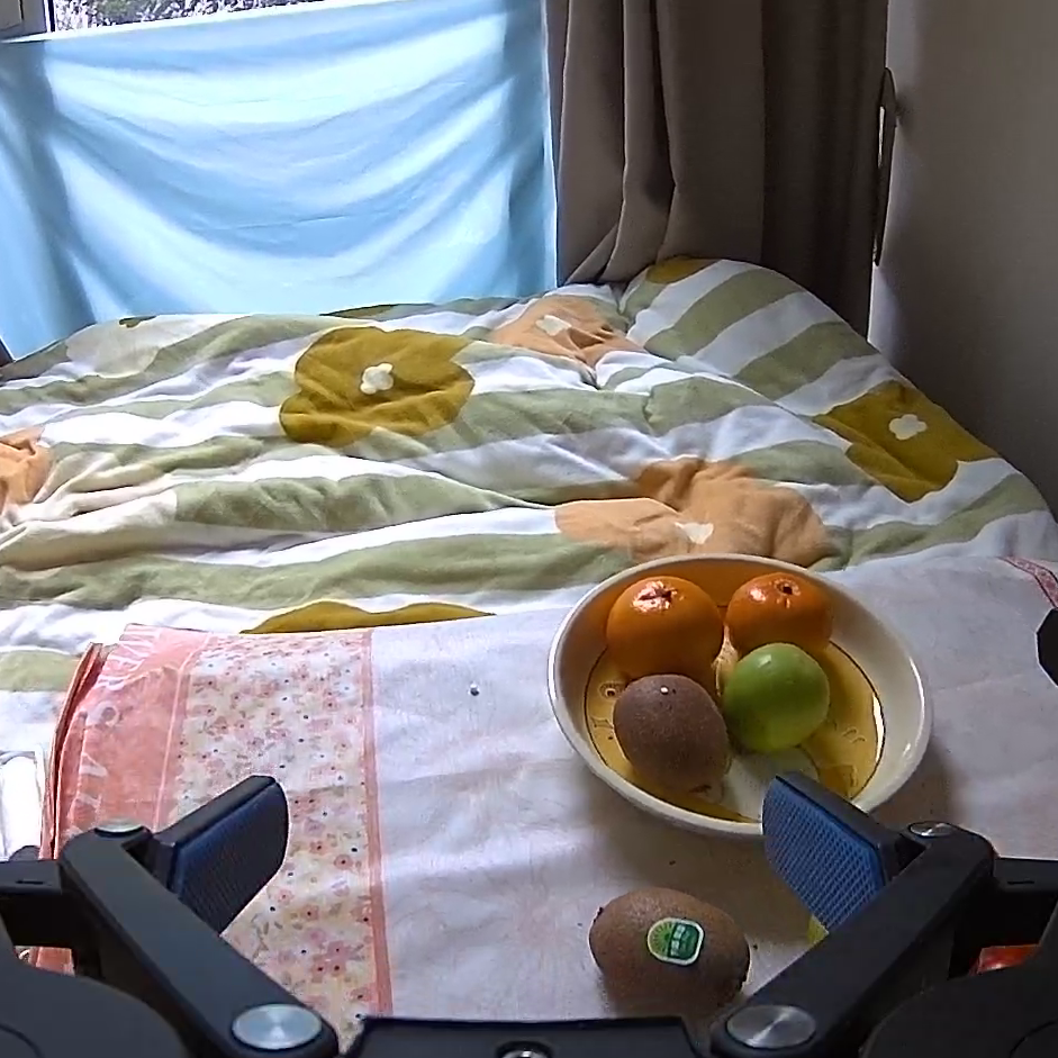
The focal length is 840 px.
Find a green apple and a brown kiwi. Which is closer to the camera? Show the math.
Green apple: pixel (777, 690), depth ≈ 38.8 cm
Brown kiwi: pixel (665, 949), depth ≈ 29.7 cm
Comparison: 29.7 < 38.8
Closer: brown kiwi
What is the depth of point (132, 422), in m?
1.053
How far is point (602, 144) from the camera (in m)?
1.235
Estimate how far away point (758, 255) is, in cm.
139.1
